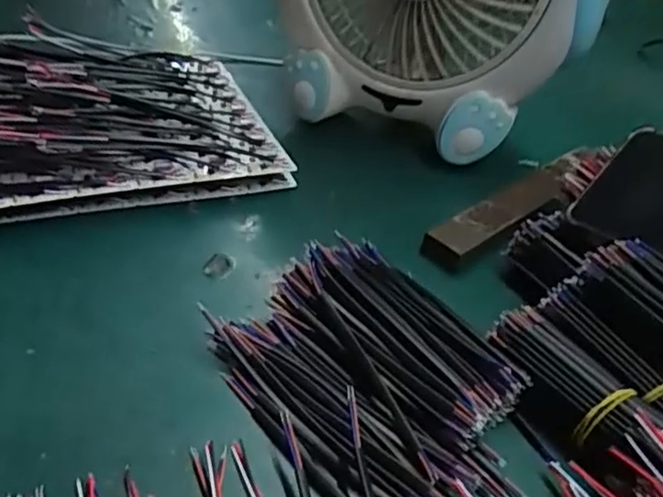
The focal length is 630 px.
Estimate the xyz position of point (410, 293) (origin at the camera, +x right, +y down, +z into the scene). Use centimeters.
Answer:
(4.6, 2.7, 38.4)

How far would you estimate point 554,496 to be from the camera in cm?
30.5

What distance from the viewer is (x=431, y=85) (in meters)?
0.52

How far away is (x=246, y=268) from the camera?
1.321 feet

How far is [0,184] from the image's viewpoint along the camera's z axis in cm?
40.5

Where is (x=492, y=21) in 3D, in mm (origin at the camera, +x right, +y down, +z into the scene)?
(133, -189, 543)

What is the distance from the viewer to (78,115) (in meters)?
0.46

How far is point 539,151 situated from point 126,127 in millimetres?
348

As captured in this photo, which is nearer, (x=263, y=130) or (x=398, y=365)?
(x=398, y=365)

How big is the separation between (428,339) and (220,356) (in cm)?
11.5

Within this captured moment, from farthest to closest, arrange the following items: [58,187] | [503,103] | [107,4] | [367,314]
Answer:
[107,4]
[503,103]
[58,187]
[367,314]

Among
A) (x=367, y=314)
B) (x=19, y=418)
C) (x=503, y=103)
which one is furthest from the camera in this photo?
(x=503, y=103)

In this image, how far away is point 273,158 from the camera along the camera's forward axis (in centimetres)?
48.1

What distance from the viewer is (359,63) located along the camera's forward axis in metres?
0.55

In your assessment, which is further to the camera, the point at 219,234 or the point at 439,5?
the point at 439,5

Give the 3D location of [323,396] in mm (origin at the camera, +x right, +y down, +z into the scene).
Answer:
(-5, 76, 325)

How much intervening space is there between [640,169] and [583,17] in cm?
12.1

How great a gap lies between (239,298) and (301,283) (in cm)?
3.9

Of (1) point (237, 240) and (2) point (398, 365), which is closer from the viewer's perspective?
(2) point (398, 365)

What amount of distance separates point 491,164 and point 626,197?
0.488 ft

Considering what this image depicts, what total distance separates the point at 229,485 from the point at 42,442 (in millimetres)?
94

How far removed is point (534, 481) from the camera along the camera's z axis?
0.31 metres

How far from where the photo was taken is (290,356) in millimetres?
346
